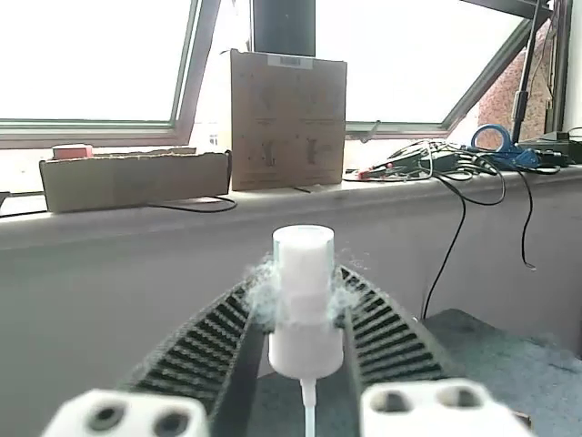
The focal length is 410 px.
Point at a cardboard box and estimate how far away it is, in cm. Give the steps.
Position in the image: (284, 123)
Endpoints: (223, 119), (344, 127)
Span in the image = sqrt((344 - 223)^2 + (127 - 119)^2) = 121 px
True span ≈ 18.8 cm
Distance = focal length * true span / span in the image = 410 * 18.8 / 121 = 63.7 cm
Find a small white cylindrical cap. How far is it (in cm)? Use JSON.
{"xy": [304, 254], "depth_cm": 12.1}
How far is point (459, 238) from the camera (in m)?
0.79
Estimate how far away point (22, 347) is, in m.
0.42
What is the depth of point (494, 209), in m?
0.83
